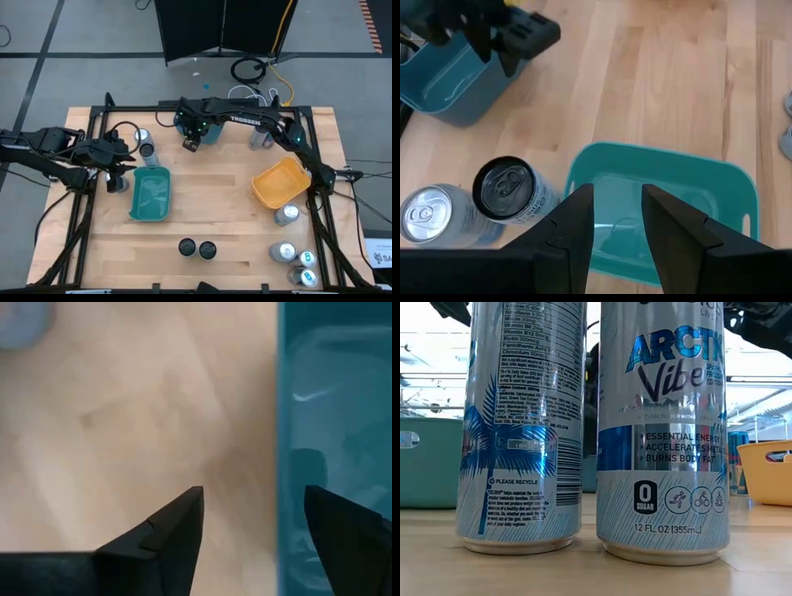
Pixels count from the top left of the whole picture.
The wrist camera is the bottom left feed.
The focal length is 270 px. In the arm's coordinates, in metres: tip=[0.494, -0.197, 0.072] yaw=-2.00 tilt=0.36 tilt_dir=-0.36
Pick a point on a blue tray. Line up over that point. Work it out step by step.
Blue tray: pixel (367, 424)
Going straight down, the gripper lands at: (246, 478)
Gap right in the picture ≈ 0.079 m
Gap up in the picture ≈ 0.036 m
Picture right, in the arm's axes = (cos(yaw), sin(yaw)) = (cos(-2.00), sin(-2.00)) = (-0.416, -0.909)
Picture up, in the arm's axes = (-sin(yaw), cos(yaw)) = (0.909, -0.416)
Move = gap right × picture right + gap up × picture up = 0.079 × (-0.416, -0.909) + 0.036 × (0.909, -0.416) = (0.000, -0.087) m
New position = tip + move = (0.494, -0.197) + (0.000, -0.087) = (0.494, -0.284) m
Distance to move = √(0.000² + (-0.087)²) = 0.087 m
Already lined up (within 0.02 m)? 0.087 ≥ 0.02, so no
